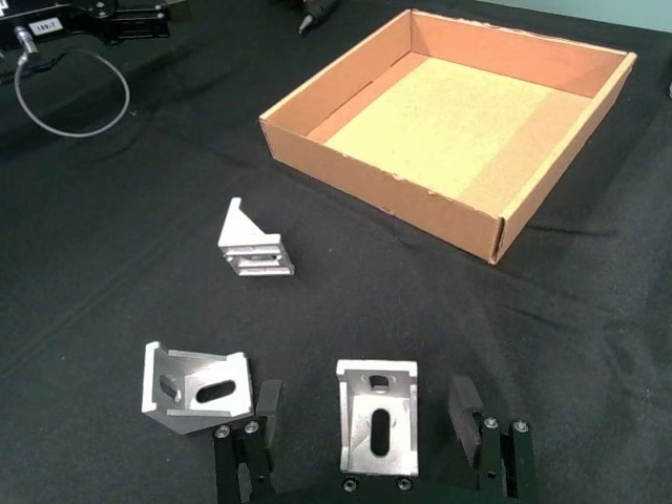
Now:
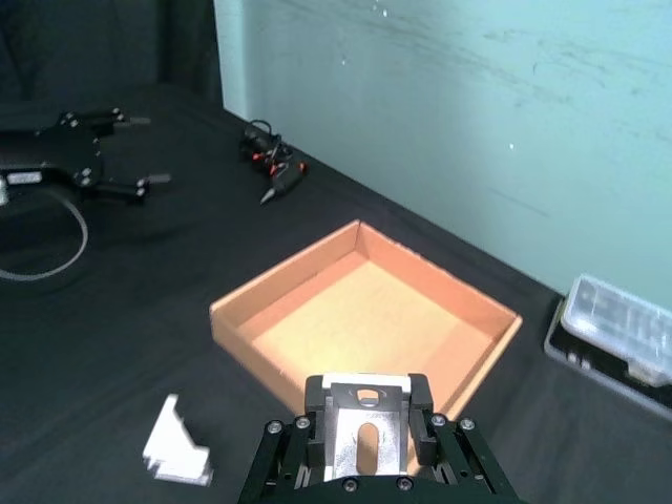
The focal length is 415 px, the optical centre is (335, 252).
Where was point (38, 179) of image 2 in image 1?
[59, 26]
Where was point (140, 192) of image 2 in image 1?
[159, 16]
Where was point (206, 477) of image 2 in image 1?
[286, 268]
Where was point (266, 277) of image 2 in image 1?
[313, 81]
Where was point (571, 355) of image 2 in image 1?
out of view
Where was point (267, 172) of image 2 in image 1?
[300, 4]
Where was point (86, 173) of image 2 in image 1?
[100, 5]
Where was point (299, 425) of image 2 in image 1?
on the gripper
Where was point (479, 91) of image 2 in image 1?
out of view
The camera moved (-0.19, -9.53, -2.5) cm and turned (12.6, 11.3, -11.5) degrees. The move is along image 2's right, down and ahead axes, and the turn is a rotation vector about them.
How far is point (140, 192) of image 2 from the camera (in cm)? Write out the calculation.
Same point in image 1: (159, 16)
Lens distortion: small
Without the rotation = (159, 16) rotated by (-12.6, -11.3, 11.5) degrees = (122, 72)
Disparity in y = 72 − 192 = -120 px
Pixels from centre = 72 − 252 = -180 px
Depth = (focal length × move down − pixels from centre × move ahead) / disparity = (415 × (-9.53) − (-180) × (-2.5)) / (-120) = (-3954.95 − 450) / (-120) = -4404.95 / (-120) = 36.7 cm
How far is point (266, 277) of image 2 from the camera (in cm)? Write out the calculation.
Same point in image 1: (313, 81)
Lens distortion: small
Without the rotation = (313, 81) rotated by (-12.6, -11.3, 11.5) degrees = (258, 169)
Disparity in y = 169 − 277 = -108 px
Pixels from centre = 169 − 252 = -83 px
Depth = (focal length × move down − pixels from centre × move ahead) / disparity = (415 × (-9.53) − (-83) × (-2.5)) / (-108) = (-3954.95 − 207.5) / (-108) = -4162.45 / (-108) = 38.5 cm
